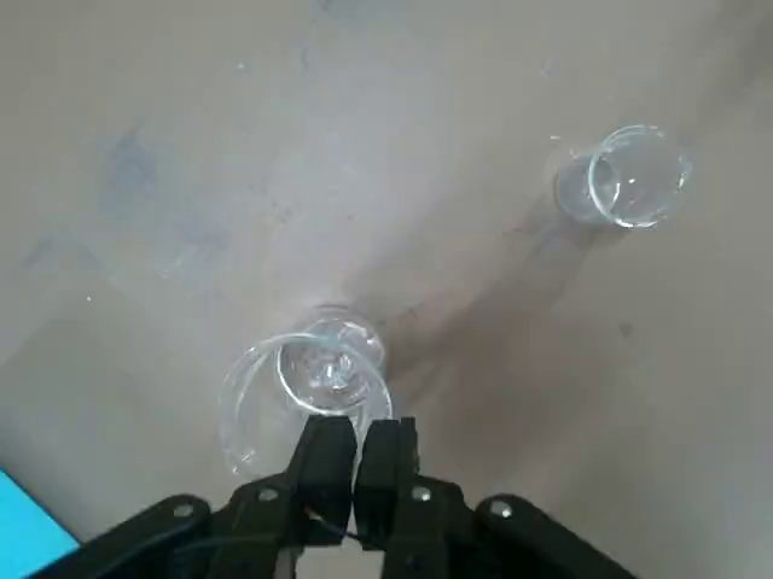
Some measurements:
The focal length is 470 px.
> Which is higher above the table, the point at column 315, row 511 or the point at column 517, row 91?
point at column 315, row 511
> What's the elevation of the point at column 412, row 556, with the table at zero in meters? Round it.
0.22
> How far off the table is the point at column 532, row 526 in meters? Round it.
0.21
